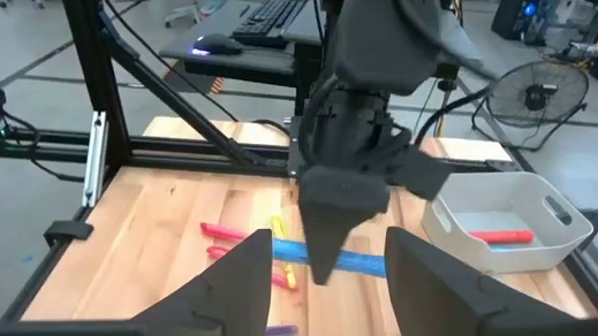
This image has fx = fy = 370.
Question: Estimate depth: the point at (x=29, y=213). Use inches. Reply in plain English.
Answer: Looking through the camera, the point at (x=29, y=213) is about 65.2 in away.

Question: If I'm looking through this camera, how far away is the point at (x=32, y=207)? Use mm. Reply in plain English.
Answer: The point at (x=32, y=207) sits 1684 mm from the camera.

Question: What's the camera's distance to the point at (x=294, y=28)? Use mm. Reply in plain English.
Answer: Along the camera's viewing axis, the point at (x=294, y=28) is 908 mm out.

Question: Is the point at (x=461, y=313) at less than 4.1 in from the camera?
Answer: yes

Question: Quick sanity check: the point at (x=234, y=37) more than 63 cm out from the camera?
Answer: yes

